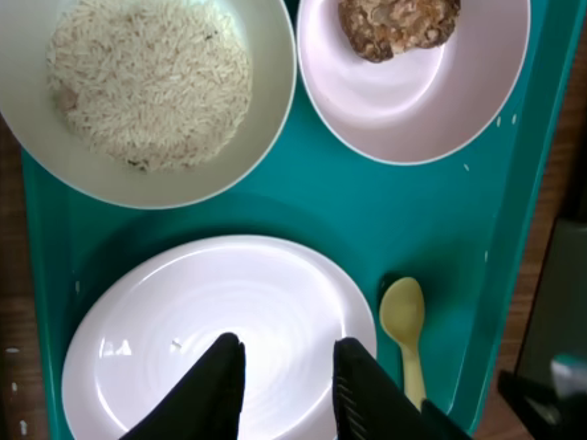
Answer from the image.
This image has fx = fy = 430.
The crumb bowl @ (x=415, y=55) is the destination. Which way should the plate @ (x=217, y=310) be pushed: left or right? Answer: Right.
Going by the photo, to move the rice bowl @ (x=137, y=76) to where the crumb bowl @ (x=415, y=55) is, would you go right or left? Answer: Right.
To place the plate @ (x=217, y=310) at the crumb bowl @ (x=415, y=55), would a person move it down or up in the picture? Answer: Up.
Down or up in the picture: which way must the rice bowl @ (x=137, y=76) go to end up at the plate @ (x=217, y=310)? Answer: Down.
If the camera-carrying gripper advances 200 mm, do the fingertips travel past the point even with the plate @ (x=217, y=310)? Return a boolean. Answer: True
